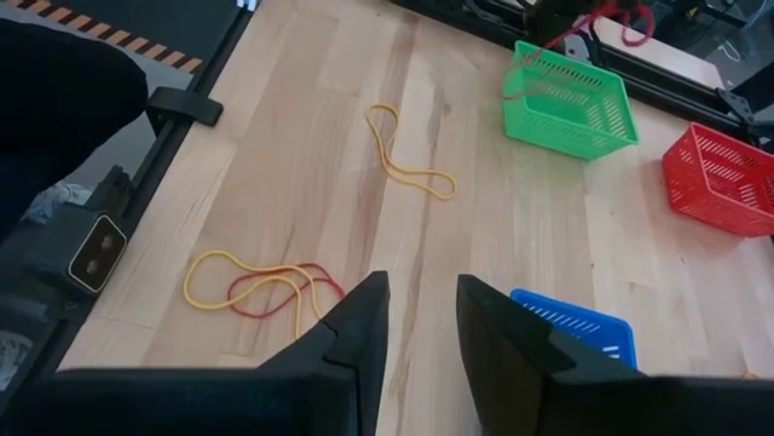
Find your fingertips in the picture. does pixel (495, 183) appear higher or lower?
higher

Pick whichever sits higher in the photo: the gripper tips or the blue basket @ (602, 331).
the gripper tips

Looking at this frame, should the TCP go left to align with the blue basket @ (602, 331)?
no

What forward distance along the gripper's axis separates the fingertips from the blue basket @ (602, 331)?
17.7 centimeters

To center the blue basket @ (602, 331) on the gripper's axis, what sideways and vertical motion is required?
16.9 centimeters right, 14.7 centimeters down

